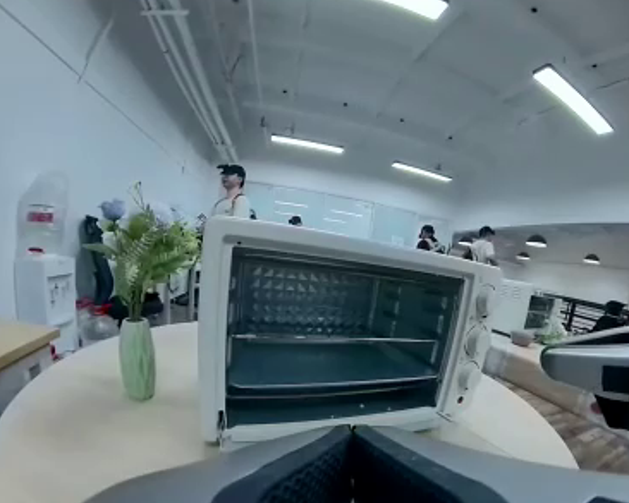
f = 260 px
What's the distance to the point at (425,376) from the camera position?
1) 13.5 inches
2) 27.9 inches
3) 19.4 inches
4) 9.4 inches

1)

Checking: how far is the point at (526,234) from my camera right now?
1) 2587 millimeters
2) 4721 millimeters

2)

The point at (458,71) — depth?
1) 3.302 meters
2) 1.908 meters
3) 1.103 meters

1)

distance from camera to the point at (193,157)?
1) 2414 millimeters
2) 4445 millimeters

2)

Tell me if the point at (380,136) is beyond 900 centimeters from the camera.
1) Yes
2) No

2)

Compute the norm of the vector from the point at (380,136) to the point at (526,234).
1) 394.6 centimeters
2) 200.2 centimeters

1)

